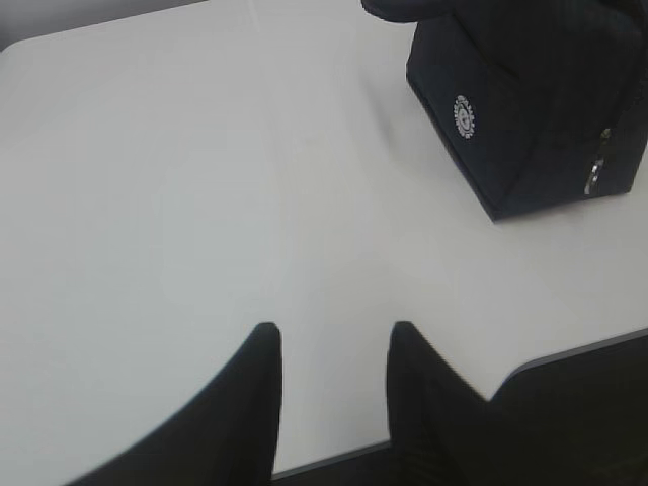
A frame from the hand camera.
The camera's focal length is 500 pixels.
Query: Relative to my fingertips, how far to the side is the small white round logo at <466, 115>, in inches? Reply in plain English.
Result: The left/right displacement of the small white round logo at <466, 115> relative to the tool tip is 4.5 in right.
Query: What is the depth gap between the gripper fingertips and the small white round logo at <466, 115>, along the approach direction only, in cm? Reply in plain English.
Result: The gripper's remaining advance to be level with the small white round logo at <466, 115> is 32.3 cm.
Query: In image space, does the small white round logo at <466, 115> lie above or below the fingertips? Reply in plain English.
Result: In the picture, the small white round logo at <466, 115> is above the fingertips.
